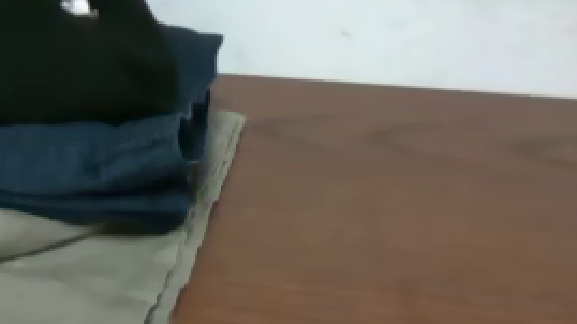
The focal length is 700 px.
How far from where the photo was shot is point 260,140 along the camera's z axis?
513 mm

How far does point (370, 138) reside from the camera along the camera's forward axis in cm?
52.5

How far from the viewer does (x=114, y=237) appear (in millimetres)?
379

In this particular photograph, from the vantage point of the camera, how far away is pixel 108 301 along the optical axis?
0.327 meters

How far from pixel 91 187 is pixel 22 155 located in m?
0.040

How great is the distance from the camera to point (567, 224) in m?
0.445

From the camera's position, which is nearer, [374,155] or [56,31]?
[56,31]

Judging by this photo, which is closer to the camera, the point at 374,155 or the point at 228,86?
the point at 374,155

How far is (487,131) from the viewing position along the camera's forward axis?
0.550 metres

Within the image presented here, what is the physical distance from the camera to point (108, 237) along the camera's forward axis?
37.8 centimetres

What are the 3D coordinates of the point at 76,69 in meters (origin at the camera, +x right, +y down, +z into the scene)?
(-0.116, -0.050, 0.377)

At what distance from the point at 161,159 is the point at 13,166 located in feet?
0.240

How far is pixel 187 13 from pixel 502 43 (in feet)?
0.867

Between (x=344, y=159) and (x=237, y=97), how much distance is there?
0.403 feet

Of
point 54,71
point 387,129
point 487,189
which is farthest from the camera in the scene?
point 387,129

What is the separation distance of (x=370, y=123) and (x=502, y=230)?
15.4 centimetres

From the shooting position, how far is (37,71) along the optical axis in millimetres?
369

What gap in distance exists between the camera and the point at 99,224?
0.369 meters

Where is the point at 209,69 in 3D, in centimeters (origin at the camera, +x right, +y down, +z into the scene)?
(-5.2, -5.9, 45.1)

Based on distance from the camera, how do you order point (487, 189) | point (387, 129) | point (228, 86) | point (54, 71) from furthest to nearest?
point (228, 86)
point (387, 129)
point (487, 189)
point (54, 71)

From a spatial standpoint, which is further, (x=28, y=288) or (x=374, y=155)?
(x=374, y=155)

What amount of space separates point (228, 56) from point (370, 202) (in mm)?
220

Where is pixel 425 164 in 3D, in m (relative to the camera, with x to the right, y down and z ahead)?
(0.097, 0.002, 0.499)
